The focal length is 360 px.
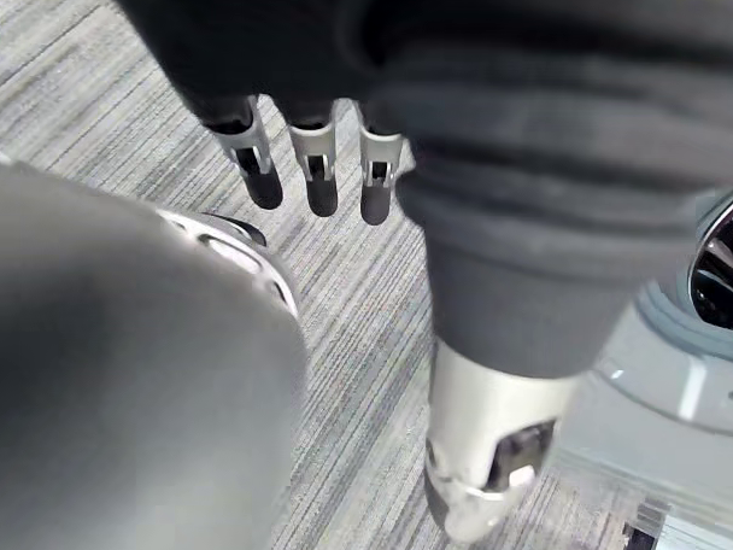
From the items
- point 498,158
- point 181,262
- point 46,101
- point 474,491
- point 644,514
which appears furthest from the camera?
point 644,514

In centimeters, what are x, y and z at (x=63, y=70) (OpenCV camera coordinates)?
(-41.3, -27.8, 51.3)

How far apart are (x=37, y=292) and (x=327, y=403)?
19.68 inches

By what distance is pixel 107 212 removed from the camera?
11.4 centimetres

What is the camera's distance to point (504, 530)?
0.593 meters

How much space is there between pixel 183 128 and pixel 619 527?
40.22 inches

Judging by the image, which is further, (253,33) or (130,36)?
(130,36)

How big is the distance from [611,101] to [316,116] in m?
0.101

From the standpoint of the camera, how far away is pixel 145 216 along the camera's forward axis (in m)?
0.124

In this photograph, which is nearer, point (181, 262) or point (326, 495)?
point (181, 262)

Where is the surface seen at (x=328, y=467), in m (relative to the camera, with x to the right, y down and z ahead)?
(-0.057, 0.290, 0.543)

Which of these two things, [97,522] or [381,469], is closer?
[97,522]

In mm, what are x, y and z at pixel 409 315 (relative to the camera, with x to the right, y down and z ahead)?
(72, 69, 611)

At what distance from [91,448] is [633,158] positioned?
0.549 feet

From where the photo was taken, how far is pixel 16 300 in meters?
0.093

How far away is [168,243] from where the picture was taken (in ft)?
0.394

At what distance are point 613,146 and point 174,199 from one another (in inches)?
22.94

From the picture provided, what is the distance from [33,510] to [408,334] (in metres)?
0.522

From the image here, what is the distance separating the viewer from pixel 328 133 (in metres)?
0.149

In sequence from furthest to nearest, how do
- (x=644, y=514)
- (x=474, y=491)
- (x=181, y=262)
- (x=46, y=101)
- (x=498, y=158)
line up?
(x=644, y=514) → (x=46, y=101) → (x=181, y=262) → (x=474, y=491) → (x=498, y=158)

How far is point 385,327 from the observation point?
23.46 inches

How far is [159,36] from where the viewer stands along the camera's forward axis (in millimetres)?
72

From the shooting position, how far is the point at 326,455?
544mm
